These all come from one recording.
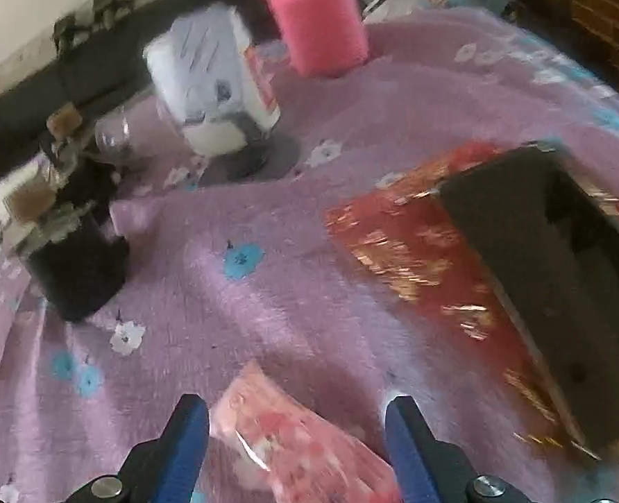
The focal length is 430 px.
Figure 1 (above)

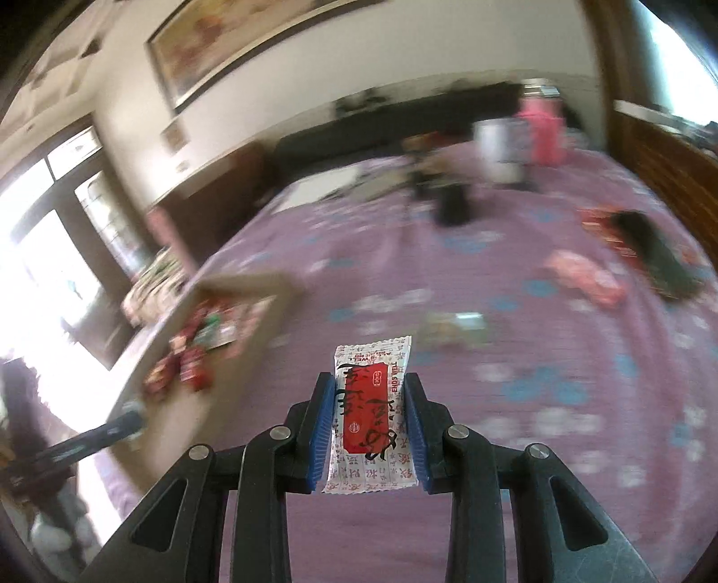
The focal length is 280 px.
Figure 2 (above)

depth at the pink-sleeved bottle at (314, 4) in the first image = 13.5 inches
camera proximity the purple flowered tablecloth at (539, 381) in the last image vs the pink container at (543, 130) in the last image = the purple flowered tablecloth
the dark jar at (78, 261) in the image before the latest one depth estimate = 9.5 inches
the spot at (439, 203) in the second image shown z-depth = 13.1 inches
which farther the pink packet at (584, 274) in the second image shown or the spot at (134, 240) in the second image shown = the spot at (134, 240) in the second image shown
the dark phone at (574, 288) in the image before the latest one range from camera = 6.1 inches
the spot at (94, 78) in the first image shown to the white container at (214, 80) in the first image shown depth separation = 38.7 inches
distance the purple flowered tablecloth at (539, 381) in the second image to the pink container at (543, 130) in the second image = 18.9 inches
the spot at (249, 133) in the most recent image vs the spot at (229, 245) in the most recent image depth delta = 43.0 inches
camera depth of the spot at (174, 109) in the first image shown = 12.1 inches
